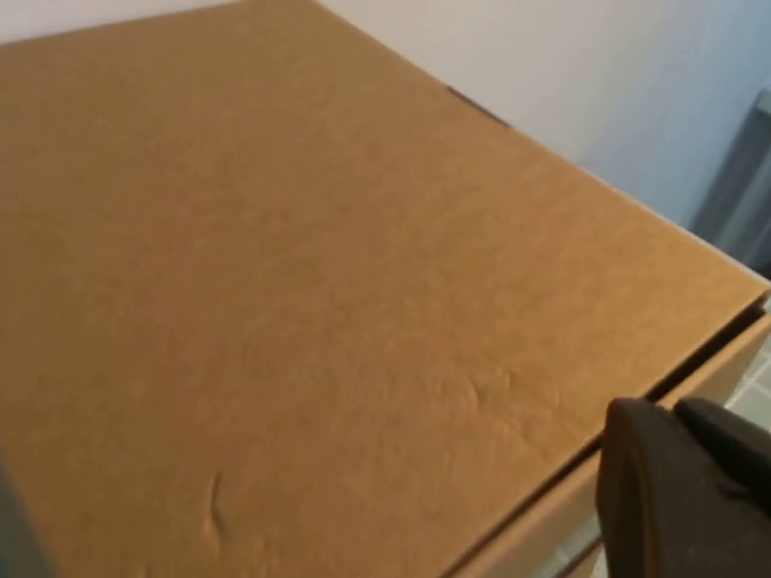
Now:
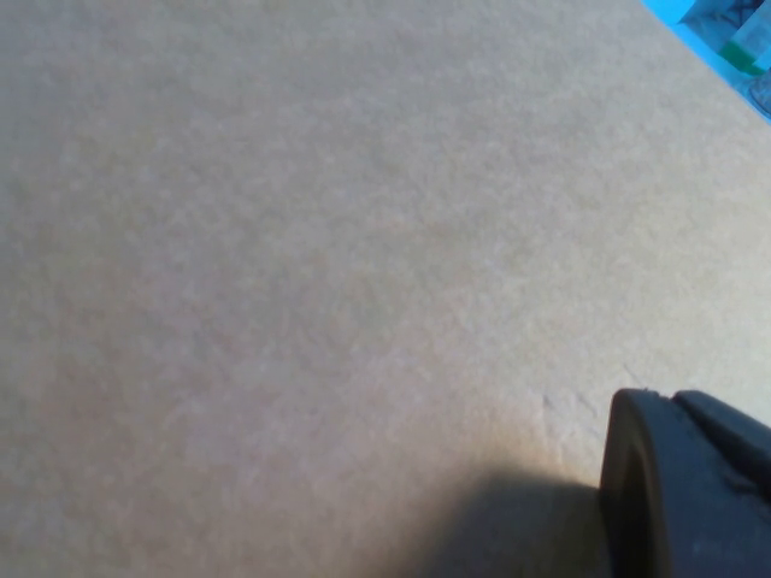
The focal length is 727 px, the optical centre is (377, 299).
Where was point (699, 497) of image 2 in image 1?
on the gripper
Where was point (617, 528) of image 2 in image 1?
on the gripper
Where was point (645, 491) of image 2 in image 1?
on the gripper
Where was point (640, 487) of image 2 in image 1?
on the gripper
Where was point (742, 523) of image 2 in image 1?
on the gripper
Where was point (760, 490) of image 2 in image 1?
on the gripper
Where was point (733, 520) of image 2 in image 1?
on the gripper
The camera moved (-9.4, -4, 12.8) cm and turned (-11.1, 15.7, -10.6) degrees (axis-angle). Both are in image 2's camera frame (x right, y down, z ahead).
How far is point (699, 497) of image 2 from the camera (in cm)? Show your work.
In image 1: it moves with the camera, so can't triangulate
Depth ~ 8.2 cm
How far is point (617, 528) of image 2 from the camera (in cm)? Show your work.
In image 1: it moves with the camera, so can't triangulate
Depth ~ 10.5 cm
